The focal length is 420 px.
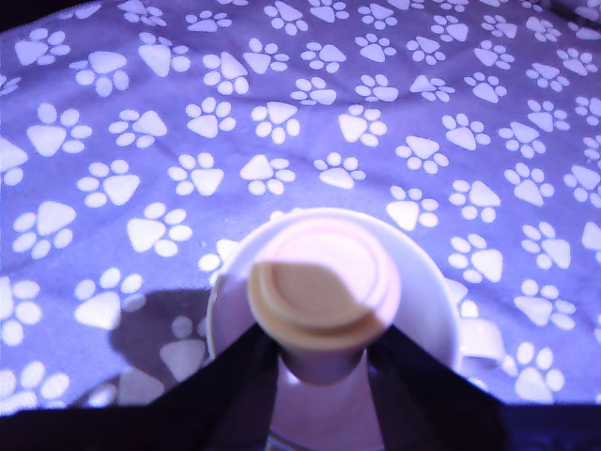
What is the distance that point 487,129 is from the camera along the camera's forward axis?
0.303 meters

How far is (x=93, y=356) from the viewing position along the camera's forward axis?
19.3 cm

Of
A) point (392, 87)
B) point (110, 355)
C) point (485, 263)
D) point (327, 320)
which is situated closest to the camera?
point (327, 320)

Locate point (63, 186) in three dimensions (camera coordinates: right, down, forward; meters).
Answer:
(-0.133, -0.024, 0.235)

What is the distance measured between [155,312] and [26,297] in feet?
0.197

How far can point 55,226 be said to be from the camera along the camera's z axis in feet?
0.730

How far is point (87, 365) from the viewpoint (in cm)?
19.1

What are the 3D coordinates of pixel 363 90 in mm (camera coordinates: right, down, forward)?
(44, -100, 306)

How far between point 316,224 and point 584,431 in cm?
6.6

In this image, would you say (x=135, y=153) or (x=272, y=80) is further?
(x=272, y=80)

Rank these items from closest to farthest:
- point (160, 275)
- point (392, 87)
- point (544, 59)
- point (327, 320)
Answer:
1. point (327, 320)
2. point (160, 275)
3. point (392, 87)
4. point (544, 59)

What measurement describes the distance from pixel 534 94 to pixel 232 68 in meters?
0.230

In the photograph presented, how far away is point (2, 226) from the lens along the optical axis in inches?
8.60

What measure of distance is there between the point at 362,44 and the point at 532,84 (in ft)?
0.449

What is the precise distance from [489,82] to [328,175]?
0.165 meters

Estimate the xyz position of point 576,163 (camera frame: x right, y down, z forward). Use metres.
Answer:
(0.190, -0.046, 0.297)

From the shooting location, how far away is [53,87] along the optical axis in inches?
9.96

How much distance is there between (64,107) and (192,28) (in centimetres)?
10.6

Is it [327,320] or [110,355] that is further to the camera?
[110,355]

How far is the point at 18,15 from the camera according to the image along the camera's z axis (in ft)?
0.957

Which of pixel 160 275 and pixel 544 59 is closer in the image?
pixel 160 275

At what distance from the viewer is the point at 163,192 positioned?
24.2cm

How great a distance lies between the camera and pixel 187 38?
29.5cm
